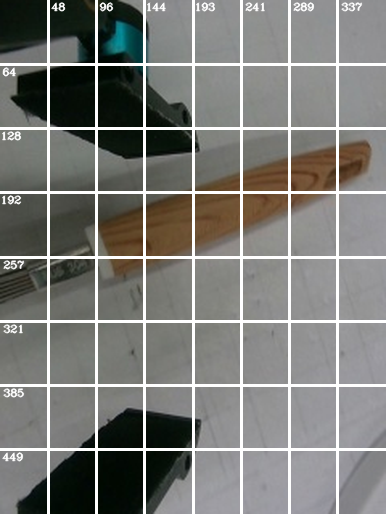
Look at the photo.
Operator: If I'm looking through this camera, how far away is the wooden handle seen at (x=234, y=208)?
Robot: 12.3 centimeters
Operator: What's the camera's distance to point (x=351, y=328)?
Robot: 15.8 centimeters
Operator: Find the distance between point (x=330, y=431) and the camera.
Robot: 15.4 centimeters
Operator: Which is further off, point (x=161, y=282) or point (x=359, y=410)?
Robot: point (x=359, y=410)
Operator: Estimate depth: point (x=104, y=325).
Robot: 13.0 centimeters
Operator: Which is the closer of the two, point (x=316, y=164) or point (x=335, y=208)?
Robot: point (x=316, y=164)
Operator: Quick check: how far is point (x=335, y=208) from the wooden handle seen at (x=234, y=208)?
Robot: 6.0 centimeters
